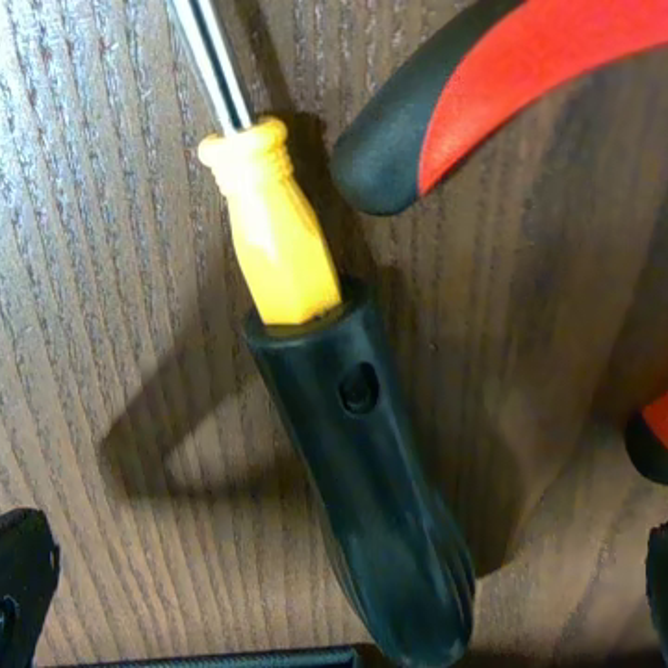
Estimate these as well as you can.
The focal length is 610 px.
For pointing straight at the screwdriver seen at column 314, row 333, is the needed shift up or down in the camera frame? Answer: Up.
